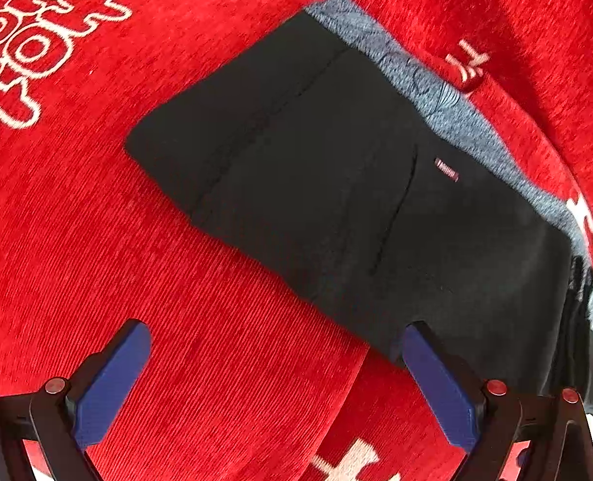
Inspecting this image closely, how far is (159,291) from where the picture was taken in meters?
0.152

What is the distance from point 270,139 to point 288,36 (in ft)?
0.268

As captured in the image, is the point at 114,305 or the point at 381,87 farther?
the point at 381,87

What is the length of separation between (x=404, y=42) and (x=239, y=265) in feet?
0.867

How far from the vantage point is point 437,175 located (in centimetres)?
19.9

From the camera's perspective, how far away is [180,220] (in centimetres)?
16.0

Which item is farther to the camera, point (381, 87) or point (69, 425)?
point (381, 87)

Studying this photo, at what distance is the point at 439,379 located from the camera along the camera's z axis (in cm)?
8.2

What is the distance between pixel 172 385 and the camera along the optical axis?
14.9cm

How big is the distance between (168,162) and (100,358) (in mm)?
94

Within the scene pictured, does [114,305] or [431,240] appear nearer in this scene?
[114,305]

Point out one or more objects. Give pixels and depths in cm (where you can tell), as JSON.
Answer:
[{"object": "black pants", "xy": [369, 204]}, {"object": "grey patterned waistband", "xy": [432, 96], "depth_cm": 20.2}, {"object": "red cover", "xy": [51, 243], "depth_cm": 13.3}]

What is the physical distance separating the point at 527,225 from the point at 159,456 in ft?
1.095

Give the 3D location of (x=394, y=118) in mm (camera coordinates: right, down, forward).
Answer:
(69, -84, 190)

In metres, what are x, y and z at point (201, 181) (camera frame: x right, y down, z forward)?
(-0.046, -0.029, 0.139)

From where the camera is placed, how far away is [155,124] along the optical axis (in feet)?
0.416

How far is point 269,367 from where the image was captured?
16.9cm

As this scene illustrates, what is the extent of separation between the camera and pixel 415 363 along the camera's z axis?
10.1 cm
